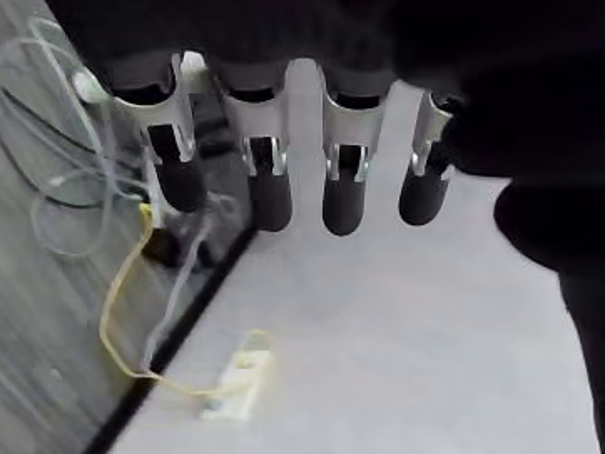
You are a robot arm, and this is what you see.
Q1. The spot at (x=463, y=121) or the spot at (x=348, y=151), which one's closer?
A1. spot at (x=463, y=121)

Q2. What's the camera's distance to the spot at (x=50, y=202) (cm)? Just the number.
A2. 78.1

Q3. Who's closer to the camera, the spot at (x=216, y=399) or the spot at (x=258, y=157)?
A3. spot at (x=258, y=157)

